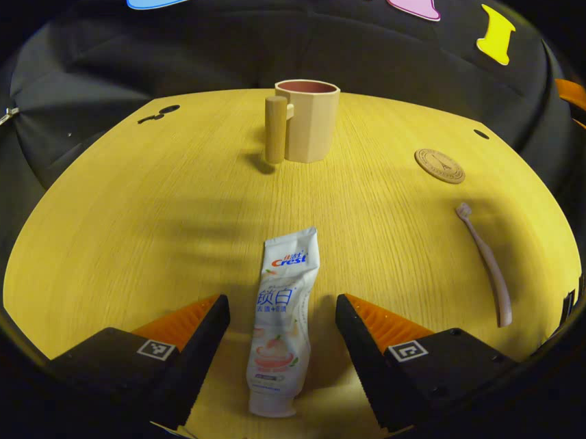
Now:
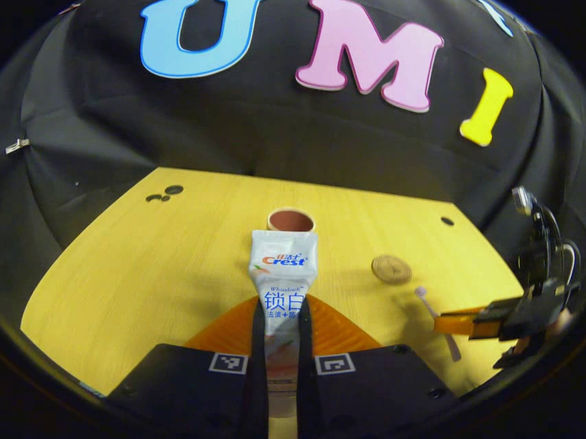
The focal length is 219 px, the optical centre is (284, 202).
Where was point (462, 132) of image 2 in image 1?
[480, 47]
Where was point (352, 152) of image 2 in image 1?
[367, 54]
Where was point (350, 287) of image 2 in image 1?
[399, 181]
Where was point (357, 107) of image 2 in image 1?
[364, 10]
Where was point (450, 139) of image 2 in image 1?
[469, 51]
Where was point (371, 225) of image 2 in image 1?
[403, 126]
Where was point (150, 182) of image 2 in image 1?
[143, 109]
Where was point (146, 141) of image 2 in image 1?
[139, 75]
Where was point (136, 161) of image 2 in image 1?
[129, 97]
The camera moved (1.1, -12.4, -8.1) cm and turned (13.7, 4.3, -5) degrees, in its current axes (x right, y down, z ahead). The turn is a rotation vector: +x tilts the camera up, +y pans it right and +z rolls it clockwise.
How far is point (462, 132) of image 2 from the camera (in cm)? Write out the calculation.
Match in image 1: (480, 47)
Lens distortion: too large to triangulate
Estimated depth ≈ 44.6 cm
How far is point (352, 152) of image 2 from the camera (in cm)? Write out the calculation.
Match in image 1: (367, 54)
Lens distortion: too large to triangulate
Estimated depth ≈ 55.1 cm
